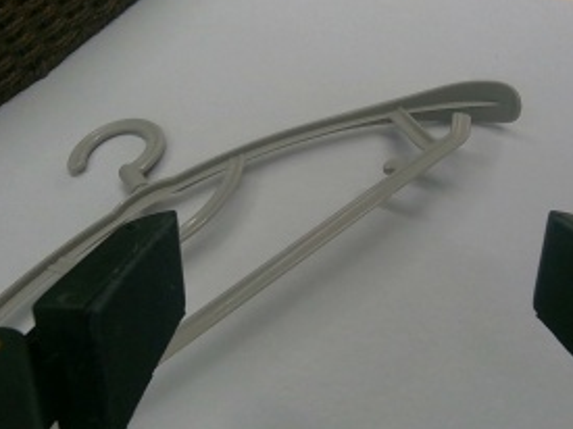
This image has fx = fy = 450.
Q1. how far apart the spot at pixel (90, 413) and the spot at pixel (357, 40)
Give it in mm. A rough figure will do. Digits only.
A1. 333

Q2. Depth reading at the spot at pixel (128, 352)? Give it in mm. A rough figure will do. Digits only.
A2. 76

Q3. Out of the spot at pixel (505, 205) and the spot at pixel (357, 40), which is closer in?
A3. spot at pixel (505, 205)

Q4. Of the spot at pixel (90, 413) and the spot at pixel (467, 253), which is a longer way from the camera?
A4. spot at pixel (467, 253)

Q5. How far away does the spot at pixel (226, 15) sit from the point where this was shot? Give it in mm. A rough figure will do. Digits only.
A5. 391

